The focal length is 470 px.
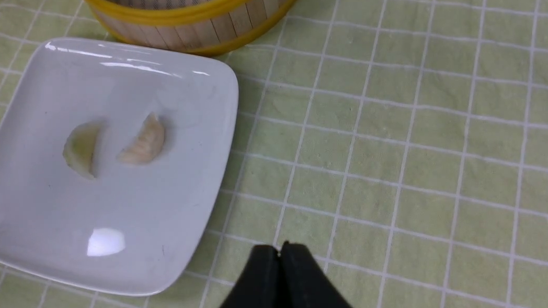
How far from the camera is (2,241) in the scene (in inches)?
17.28

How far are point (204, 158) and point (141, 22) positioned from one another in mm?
142

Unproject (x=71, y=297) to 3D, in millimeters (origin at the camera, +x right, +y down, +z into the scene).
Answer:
(-181, 128, 422)

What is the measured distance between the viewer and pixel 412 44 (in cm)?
46.9

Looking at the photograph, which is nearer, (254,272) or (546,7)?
(254,272)

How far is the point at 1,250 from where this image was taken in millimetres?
433

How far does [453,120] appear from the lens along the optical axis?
43.5cm

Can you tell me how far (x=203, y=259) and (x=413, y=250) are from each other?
180mm

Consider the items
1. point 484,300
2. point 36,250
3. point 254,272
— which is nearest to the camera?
point 254,272

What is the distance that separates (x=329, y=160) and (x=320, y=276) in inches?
13.49

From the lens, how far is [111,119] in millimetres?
476

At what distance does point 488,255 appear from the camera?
390mm

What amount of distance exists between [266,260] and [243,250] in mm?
321

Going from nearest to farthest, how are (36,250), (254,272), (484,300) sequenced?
(254,272)
(484,300)
(36,250)

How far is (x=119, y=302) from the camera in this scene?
414 millimetres

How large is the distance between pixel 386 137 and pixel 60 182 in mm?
313

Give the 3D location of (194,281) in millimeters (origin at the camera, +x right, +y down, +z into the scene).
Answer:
(-69, 111, 412)

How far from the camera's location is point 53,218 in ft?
1.46

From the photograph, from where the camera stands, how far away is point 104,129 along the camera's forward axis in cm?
47.2

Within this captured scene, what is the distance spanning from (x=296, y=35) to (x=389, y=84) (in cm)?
10.9

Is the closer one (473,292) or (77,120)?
(473,292)

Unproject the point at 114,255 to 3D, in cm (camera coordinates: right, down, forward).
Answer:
(-14.4, 9.2, 42.5)
